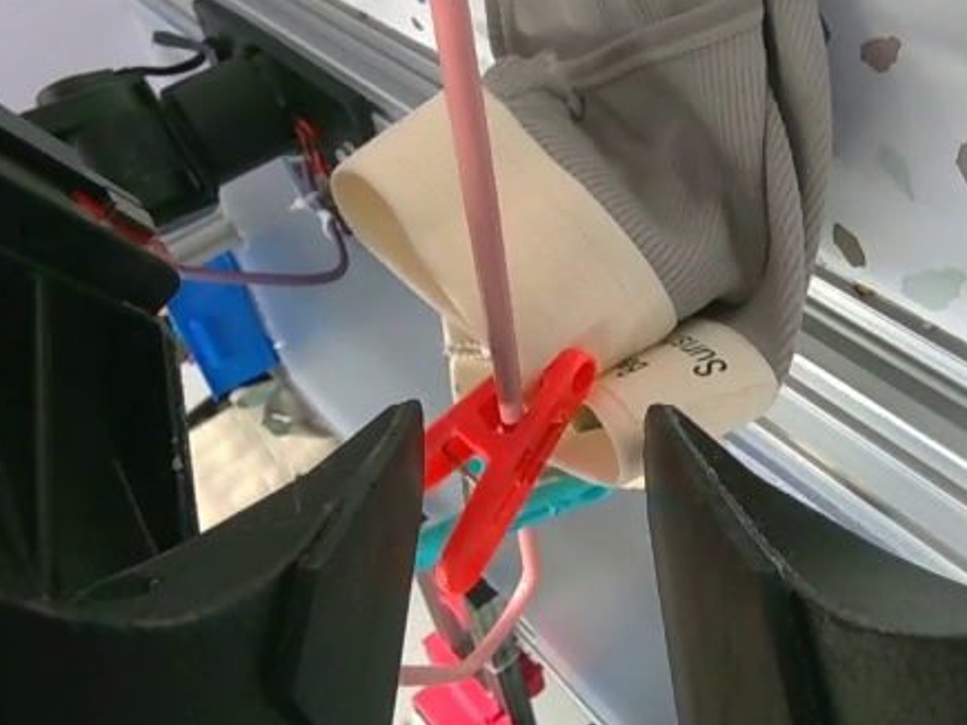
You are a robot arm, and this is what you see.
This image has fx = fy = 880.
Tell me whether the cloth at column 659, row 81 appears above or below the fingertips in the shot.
above

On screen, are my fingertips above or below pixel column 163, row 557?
above

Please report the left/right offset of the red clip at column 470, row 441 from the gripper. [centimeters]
left 1.1

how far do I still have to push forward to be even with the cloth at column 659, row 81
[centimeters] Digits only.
8.4

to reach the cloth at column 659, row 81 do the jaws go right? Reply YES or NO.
YES

